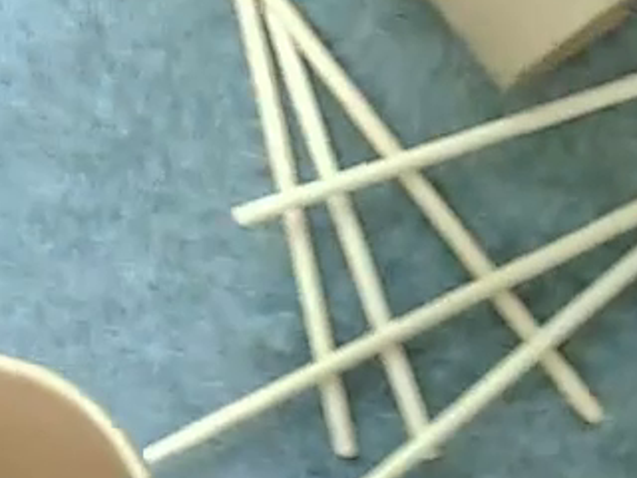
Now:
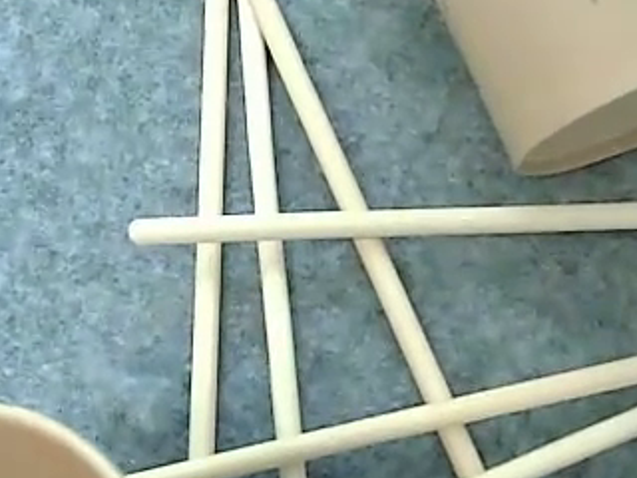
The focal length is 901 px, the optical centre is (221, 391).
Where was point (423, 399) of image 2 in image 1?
[472, 275]
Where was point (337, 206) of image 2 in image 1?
[379, 154]
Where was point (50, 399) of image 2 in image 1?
[209, 345]
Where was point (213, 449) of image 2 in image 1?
[333, 350]
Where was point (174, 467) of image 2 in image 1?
[301, 371]
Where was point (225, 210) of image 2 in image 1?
[299, 177]
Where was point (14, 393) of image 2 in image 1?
[184, 347]
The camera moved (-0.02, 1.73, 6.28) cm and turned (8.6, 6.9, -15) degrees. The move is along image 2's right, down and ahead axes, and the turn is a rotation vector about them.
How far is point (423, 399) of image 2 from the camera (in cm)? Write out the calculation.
In image 1: (472, 275)
Lens distortion: small
With the camera's turn undone = (472, 275) rotated by (-8.6, -6.9, 15) degrees = (362, 464)
Disparity in y = 464 - 399 = 65 px
Pixels from centre = 464 - 391 = 73 px
Depth = (focal length * move down - pixels from centre * move ahead) / disparity = (901 * 1.73 - 73 * 6.28) / 65 = (1558.73 - 458.44) / 65 = 1100.29 / 65 = 16.9 cm
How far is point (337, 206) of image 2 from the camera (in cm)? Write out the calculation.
In image 1: (379, 154)
Lens distortion: small
With the camera's turn undone = (379, 154) rotated by (-8.6, -6.9, 15) degrees = (304, 328)
Disparity in y = 328 - 206 = 122 px
Pixels from centre = 328 - 391 = -63 px
Depth = (focal length * move down - pixels from centre * move ahead) / disparity = (901 * 1.73 - (-63) * 6.28) / 122 = (1558.73 - (-395.64)) / 122 = 1954.37 / 122 = 16.0 cm
